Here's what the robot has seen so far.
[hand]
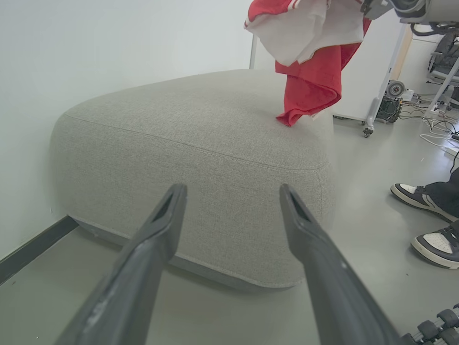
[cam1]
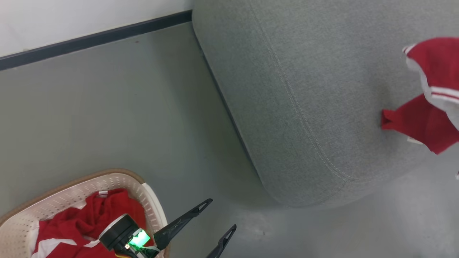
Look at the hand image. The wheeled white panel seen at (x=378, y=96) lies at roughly 60 inches from the camera.
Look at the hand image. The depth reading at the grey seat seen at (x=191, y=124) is 15 inches.
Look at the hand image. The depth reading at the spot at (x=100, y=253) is 21 inches.
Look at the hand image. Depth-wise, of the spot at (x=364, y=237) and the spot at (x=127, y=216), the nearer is the spot at (x=127, y=216).
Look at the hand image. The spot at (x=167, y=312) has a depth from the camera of 17 inches.
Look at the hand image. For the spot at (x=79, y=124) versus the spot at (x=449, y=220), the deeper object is the spot at (x=449, y=220).
